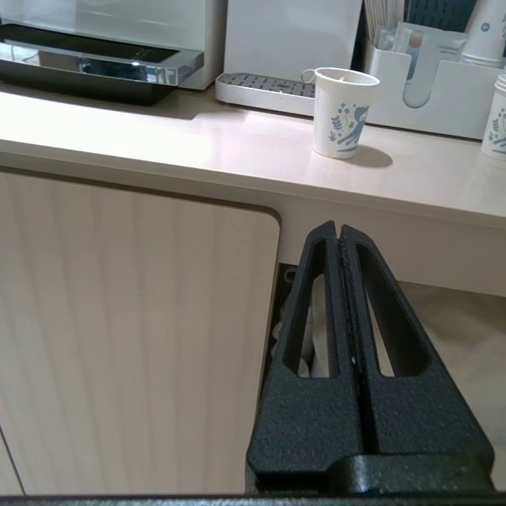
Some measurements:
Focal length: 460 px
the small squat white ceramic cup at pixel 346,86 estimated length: 0.10 m.
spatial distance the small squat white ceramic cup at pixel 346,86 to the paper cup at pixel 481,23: 0.32 m.
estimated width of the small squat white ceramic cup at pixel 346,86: 0.06 m.
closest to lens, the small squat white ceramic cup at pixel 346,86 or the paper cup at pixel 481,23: The small squat white ceramic cup.
